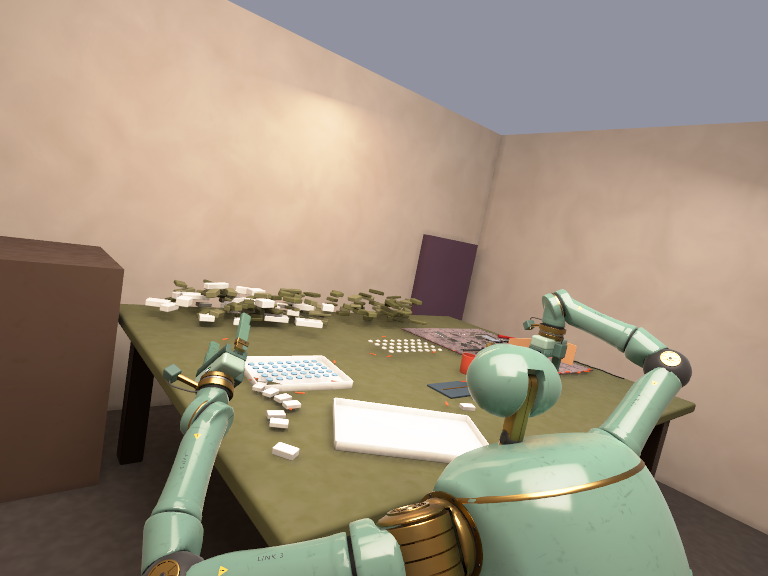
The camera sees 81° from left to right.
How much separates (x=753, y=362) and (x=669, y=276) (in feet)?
2.300

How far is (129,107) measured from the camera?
7.639 feet

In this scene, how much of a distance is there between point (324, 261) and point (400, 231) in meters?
0.748

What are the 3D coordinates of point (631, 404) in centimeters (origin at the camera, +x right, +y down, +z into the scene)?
(51.8, 24.4, 93.8)

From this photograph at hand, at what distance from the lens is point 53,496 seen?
71.48 inches

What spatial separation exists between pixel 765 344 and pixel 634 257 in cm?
92.8

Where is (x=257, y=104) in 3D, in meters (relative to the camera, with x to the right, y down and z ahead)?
(-0.773, -1.121, 2.736)

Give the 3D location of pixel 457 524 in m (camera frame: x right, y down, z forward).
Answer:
(0.096, 0.310, 0.588)

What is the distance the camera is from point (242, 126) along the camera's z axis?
106.61 inches

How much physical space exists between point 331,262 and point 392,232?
2.004 ft

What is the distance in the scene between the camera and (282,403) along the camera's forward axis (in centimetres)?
129.2

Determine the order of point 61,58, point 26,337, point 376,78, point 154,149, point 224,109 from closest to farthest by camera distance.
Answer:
point 26,337 < point 61,58 < point 154,149 < point 224,109 < point 376,78

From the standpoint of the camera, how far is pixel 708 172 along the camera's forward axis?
9.668 ft

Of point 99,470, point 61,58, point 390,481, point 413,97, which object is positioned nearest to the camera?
point 390,481

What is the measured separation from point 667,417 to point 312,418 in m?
1.686

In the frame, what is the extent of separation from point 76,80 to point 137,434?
172.8cm

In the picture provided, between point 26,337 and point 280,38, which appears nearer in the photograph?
point 26,337

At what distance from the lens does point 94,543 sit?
1.622 meters

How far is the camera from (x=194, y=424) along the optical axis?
0.763m

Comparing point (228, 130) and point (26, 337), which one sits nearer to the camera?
point (26, 337)

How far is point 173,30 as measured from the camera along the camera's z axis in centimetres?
237.8

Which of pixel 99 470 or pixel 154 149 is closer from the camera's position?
pixel 99 470

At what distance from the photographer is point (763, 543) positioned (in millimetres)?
2504
